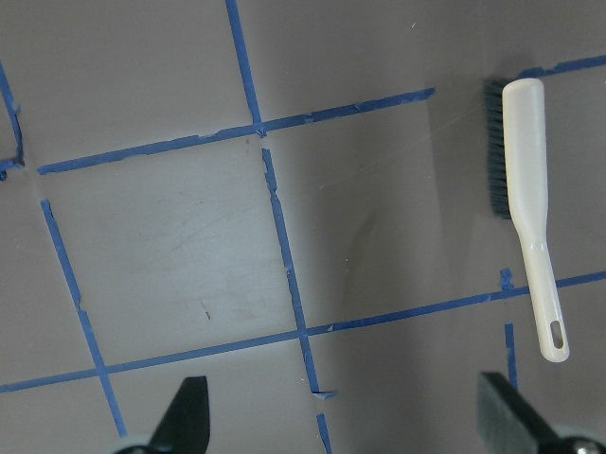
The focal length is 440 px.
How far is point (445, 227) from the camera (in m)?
0.489
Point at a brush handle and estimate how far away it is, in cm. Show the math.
Pixel: (523, 95)
Endpoints: (519, 79), (546, 359)
Size in pixels = sqrt((546 - 519)^2 + (359 - 79)^2) = 281 px
Physical size ≈ 28.3 cm
Depth = focal length * physical size / size in pixels = 440 * 28.3 / 281 = 44.3 cm
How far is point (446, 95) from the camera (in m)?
0.453
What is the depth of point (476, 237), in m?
0.493
